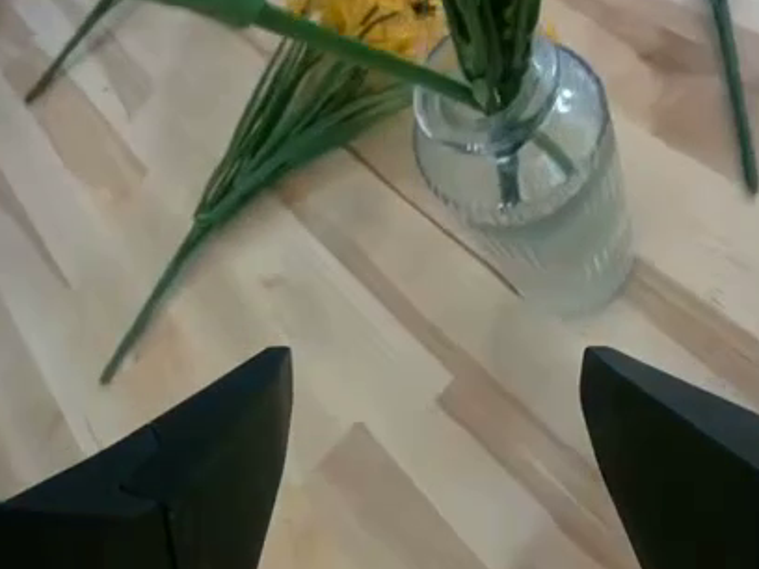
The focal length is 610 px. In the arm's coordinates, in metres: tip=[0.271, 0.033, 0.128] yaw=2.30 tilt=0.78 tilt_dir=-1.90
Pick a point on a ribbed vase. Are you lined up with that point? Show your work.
Ribbed vase: pixel (527, 168)
Going straight down, the gripper lands at: (584, 425)
Offset right in the image ≈ 0.011 m (measured parallel to the ground, though from here the point appears left of the landing spot)
Offset up in the image ≈ 0.052 m
Image right, in the arm's axes = (cos(yaw), sin(yaw)) = (cos(2.30), sin(2.30)) = (-0.666, 0.746)
Image up, in the arm's axes = (-sin(yaw), cos(yaw)) = (-0.746, -0.666)
Move = offset right × image right + offset up × image up = 0.011 × (-0.666, 0.746) + 0.052 × (-0.746, -0.666) = (-0.046, -0.026) m
Goal = tip + move = (0.271, 0.033) + (-0.046, -0.026) = (0.225, 0.007) m
Distance to move = √((-0.046)² + (-0.026)²) = 0.053 m
Lined up (within 0.02 m)? 0.053 ≥ 0.02, so no
